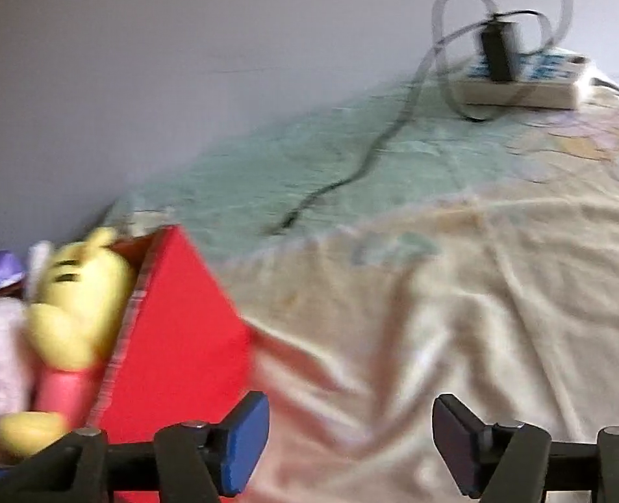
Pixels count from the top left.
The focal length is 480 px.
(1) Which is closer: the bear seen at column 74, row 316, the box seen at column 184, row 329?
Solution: The bear.
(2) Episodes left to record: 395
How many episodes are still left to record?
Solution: There are 395 episodes left to record.
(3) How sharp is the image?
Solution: Rather soft and blurry
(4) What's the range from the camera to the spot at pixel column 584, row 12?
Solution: 568 millimetres.
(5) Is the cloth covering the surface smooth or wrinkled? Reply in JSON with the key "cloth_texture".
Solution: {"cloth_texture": "wrinkled"}
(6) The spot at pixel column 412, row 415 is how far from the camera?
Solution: 295 millimetres.
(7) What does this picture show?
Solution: A robot gripper reaches over a cloth-covered surface with a red box holding soft toys on the left and a white power strip with cables at the back.
